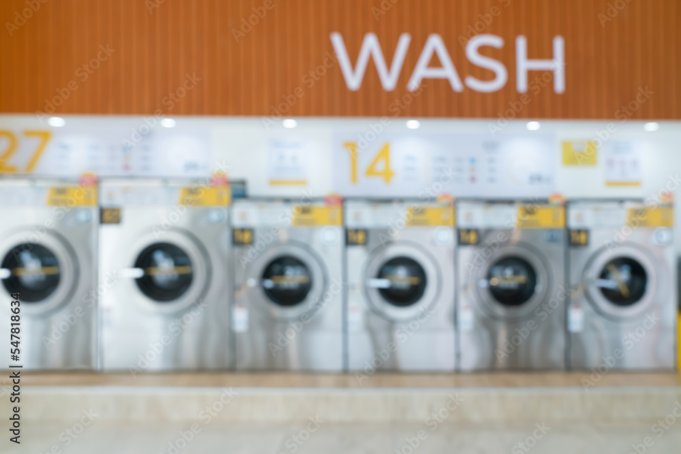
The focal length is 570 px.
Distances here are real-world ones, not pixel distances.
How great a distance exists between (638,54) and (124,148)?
4286 mm

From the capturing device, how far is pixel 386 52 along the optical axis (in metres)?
4.39

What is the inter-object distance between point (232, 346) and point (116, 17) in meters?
2.64

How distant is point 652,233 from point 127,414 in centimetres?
391

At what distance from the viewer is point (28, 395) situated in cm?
371

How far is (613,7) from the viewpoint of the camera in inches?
175

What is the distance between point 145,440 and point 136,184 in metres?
1.79

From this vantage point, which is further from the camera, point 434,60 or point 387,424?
point 434,60

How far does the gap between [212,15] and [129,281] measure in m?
2.10

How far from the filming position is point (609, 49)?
445 centimetres

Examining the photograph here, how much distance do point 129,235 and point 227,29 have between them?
67.8 inches

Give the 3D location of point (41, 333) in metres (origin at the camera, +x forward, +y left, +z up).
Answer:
(4.18, 2.19, -0.78)

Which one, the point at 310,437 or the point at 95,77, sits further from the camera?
the point at 95,77

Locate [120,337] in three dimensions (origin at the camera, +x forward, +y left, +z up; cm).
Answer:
(413, 159, -80)

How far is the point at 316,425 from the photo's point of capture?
3.65 metres

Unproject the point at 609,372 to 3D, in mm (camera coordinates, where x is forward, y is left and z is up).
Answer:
(4172, -1963, -1065)

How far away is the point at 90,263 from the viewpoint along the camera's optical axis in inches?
165

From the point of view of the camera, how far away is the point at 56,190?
420 cm

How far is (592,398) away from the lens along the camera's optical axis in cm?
372

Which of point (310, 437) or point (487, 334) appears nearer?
point (310, 437)

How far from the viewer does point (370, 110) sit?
14.5 feet
